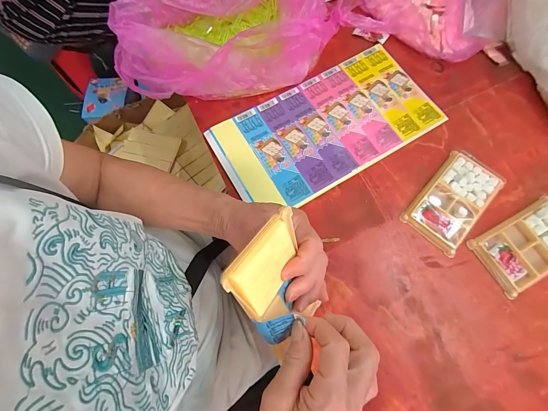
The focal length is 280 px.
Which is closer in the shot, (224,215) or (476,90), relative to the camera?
(224,215)

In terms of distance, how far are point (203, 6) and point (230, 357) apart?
1.864 feet

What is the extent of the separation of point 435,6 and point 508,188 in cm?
34.1

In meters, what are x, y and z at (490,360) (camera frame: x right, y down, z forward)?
(0.254, 0.181, 0.320)

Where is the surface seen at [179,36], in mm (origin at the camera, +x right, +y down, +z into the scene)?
(-137, -248, 403)

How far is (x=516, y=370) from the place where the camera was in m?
0.32

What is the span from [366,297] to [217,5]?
508 mm

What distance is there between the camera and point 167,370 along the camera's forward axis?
0.27 metres

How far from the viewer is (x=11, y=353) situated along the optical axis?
155mm

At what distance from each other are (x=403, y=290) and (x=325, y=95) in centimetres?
31.3

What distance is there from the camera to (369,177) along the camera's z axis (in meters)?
0.40

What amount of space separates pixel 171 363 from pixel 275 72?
402 mm

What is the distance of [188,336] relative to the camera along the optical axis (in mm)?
302

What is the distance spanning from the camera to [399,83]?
0.45 meters

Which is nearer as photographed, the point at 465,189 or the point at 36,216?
the point at 36,216

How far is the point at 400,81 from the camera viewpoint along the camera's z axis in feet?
1.47

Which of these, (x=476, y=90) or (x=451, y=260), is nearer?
(x=451, y=260)

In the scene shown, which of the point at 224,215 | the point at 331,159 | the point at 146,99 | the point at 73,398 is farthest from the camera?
the point at 146,99

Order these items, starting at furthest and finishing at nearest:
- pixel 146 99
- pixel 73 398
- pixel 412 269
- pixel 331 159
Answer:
pixel 146 99, pixel 331 159, pixel 412 269, pixel 73 398

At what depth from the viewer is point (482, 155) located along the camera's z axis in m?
0.41

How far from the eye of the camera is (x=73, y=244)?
0.658 feet

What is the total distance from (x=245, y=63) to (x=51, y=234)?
34.6 cm

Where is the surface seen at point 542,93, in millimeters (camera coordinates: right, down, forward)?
(412, -171, 414)
